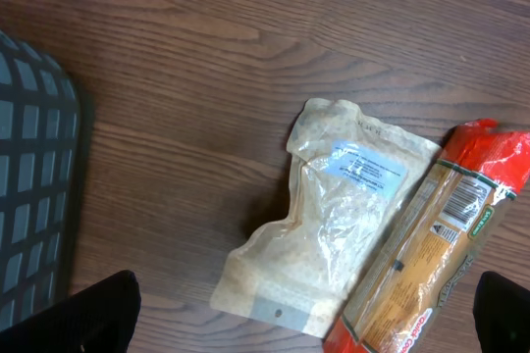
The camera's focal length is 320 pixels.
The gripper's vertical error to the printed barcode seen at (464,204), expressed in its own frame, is 6.7 cm down.
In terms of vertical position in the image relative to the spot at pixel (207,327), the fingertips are further up.
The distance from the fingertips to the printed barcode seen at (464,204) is 22.4 cm.
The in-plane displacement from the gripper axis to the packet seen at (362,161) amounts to 5.4 cm to the right and 4.0 cm down.
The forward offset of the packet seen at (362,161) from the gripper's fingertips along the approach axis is 19.3 cm.
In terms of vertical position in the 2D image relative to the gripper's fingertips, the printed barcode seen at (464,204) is further up.
